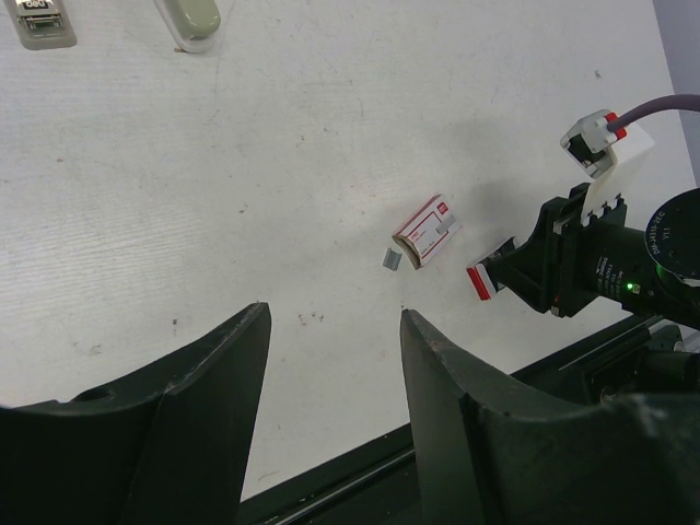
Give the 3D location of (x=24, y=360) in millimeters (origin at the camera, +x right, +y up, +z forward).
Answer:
(-203, -59, 267)

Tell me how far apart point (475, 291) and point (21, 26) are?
418 millimetres

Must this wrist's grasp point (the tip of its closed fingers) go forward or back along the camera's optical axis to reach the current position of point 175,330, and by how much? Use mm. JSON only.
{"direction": "forward", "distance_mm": 159}

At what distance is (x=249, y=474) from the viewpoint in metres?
0.321

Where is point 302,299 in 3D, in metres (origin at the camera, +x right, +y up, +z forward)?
(-0.037, -0.026, 0.353)

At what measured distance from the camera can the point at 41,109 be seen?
284 mm

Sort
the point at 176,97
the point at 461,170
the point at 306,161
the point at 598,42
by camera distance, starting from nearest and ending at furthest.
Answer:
1. the point at 176,97
2. the point at 306,161
3. the point at 461,170
4. the point at 598,42

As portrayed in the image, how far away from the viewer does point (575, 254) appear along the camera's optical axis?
1.095ft

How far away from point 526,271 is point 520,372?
5.24 inches

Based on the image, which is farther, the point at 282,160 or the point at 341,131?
the point at 341,131

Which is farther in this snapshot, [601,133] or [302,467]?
[302,467]

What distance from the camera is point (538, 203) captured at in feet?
1.604

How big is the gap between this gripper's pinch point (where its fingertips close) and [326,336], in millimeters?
214

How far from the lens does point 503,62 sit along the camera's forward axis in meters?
0.487

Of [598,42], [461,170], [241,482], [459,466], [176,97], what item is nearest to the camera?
[459,466]

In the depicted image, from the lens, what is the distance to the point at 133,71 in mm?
313

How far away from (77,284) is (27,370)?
0.195ft

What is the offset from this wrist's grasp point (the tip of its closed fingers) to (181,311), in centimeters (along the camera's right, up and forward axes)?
(-11.6, -1.5, 16.2)

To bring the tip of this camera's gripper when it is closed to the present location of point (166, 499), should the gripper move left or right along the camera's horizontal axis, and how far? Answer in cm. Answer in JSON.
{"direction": "left", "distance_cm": 2.5}

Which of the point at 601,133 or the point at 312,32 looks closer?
the point at 601,133

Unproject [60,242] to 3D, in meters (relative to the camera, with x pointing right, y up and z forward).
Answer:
(-0.190, 0.017, 0.282)

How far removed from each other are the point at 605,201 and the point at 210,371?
0.337m

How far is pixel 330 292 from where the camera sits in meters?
0.365

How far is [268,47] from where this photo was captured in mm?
362

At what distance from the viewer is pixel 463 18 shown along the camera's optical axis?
465mm

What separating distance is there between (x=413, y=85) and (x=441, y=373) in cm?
39.7

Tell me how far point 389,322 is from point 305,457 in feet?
0.437
